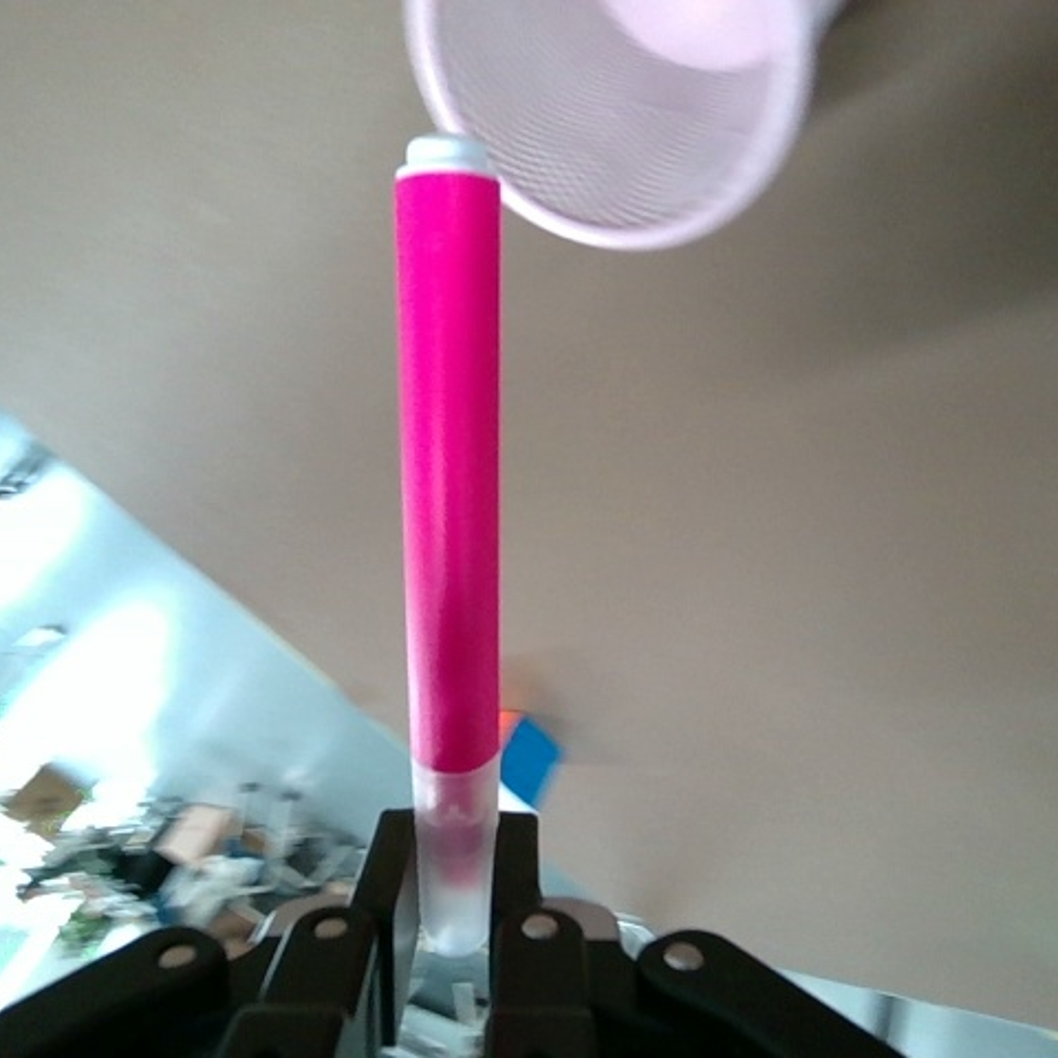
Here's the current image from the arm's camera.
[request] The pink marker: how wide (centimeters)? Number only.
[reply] 1.4
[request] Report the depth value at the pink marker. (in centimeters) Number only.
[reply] 11.6
